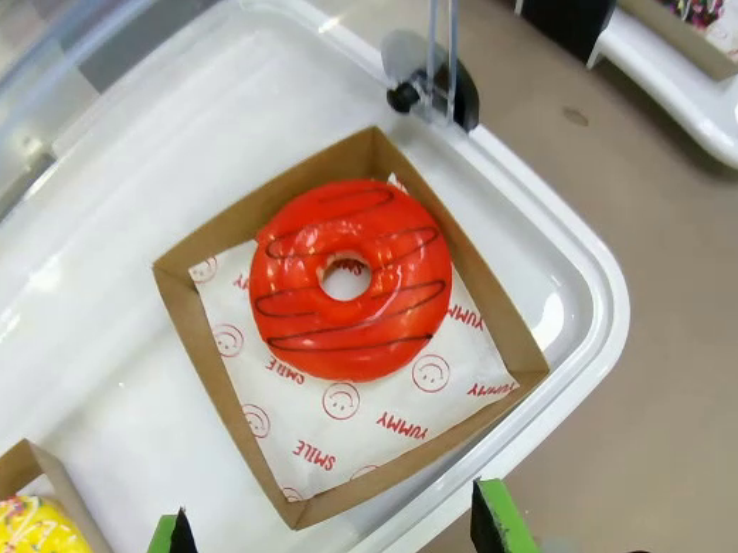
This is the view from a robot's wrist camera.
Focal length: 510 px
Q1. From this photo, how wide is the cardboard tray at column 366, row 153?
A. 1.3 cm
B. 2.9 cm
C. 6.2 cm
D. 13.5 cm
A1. D. 13.5 cm

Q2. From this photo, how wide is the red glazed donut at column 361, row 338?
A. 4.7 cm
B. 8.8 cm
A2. B. 8.8 cm

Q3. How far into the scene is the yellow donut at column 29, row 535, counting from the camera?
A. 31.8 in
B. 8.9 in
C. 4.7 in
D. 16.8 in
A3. B. 8.9 in

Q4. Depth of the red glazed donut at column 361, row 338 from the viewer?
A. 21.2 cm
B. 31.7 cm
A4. A. 21.2 cm

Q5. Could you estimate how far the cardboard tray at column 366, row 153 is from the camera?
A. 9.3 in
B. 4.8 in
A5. A. 9.3 in

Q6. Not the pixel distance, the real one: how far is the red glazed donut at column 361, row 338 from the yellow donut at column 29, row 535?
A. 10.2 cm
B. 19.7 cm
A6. B. 19.7 cm

